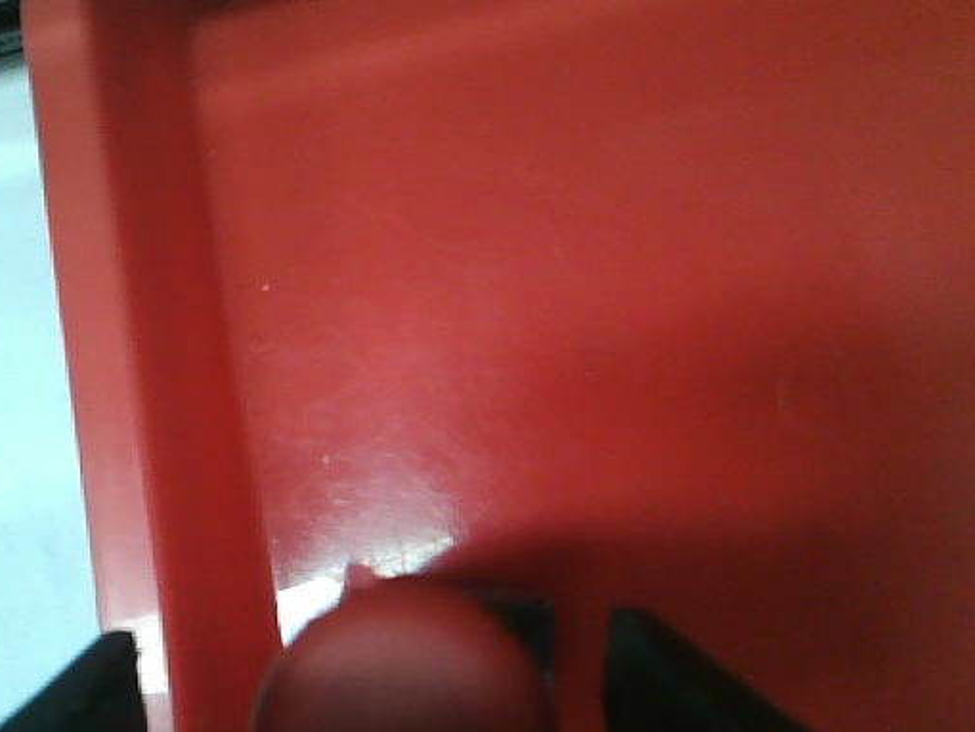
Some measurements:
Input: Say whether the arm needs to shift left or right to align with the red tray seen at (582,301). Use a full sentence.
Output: To grasp the red tray seen at (582,301), the jaws have to slide right.
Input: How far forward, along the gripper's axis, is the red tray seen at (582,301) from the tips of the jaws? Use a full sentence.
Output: The red tray seen at (582,301) lies ahead of the gripper tips, along the gripper axis, by 8.9 cm.
